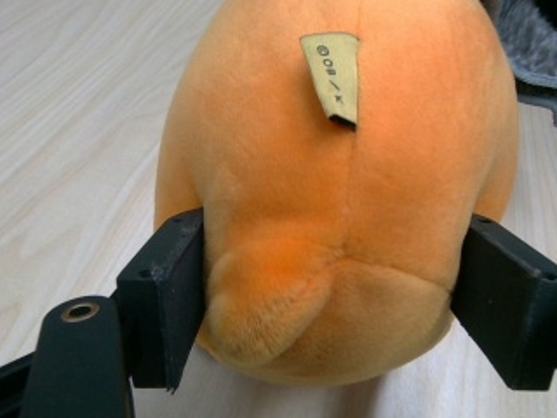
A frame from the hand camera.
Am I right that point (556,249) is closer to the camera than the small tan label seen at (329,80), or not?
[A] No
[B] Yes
A
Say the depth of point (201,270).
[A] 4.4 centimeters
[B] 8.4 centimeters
B
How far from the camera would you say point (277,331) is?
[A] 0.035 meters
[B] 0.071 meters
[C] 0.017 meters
B
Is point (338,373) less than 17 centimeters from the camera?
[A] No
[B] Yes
B
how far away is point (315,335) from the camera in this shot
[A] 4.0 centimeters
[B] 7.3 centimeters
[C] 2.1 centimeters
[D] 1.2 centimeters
B
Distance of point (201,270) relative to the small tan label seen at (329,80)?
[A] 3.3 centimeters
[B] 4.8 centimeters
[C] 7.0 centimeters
B
